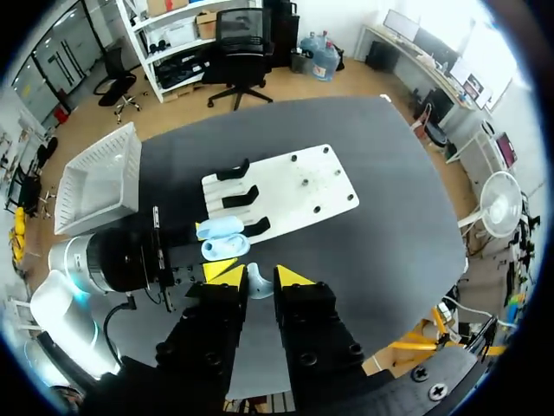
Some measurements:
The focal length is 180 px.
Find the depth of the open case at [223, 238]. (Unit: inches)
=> about 7.1 in
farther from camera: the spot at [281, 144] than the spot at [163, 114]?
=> no
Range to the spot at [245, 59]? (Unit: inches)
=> about 46.6 in
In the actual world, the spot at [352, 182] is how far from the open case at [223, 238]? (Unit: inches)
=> about 12.3 in
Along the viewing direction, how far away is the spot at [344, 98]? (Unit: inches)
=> about 19.0 in
